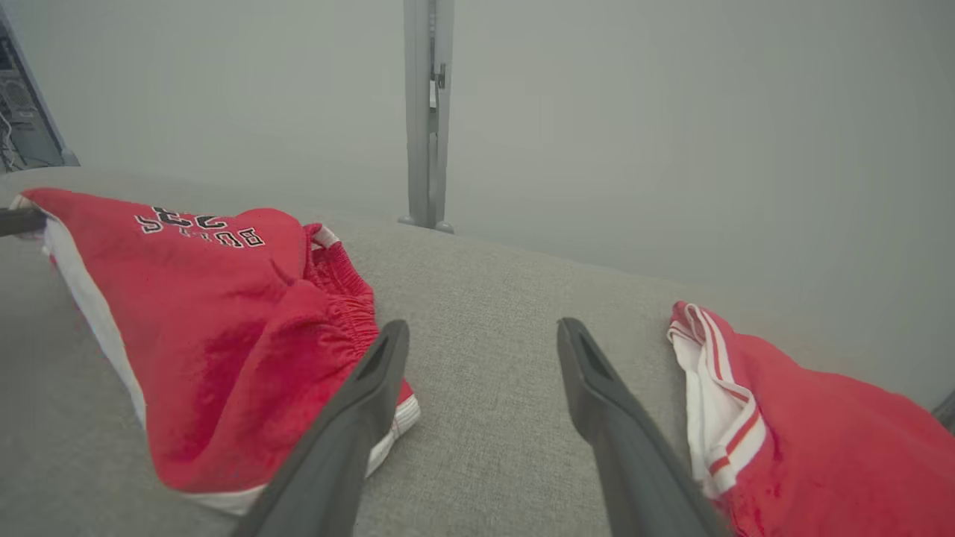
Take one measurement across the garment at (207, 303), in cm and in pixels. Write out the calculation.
Real size ~ 15.0 cm
Endpoints: (113, 366), (324, 227)
Size in pixels = sqrt((324 - 113)**2 + (366 - 227)**2) = 253 px
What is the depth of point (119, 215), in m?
0.184
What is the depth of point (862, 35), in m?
0.405
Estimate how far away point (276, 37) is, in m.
0.605
